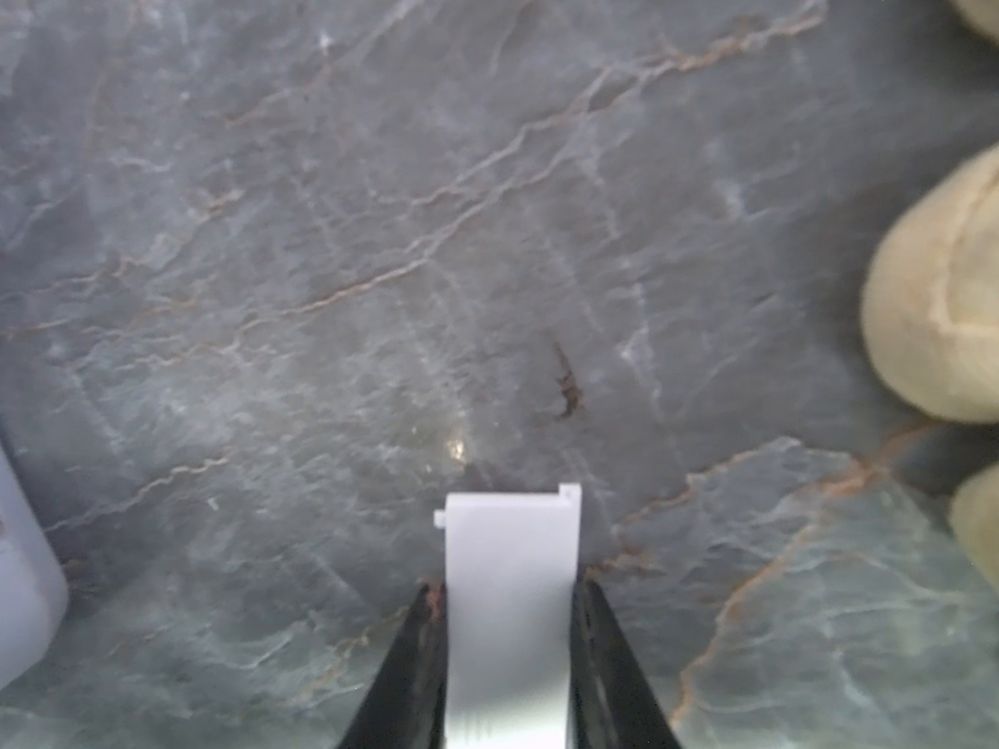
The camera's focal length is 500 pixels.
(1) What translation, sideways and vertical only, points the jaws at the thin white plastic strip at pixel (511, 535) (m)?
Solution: 0.001 right and 0.014 up
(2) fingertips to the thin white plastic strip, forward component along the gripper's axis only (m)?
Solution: 0.005
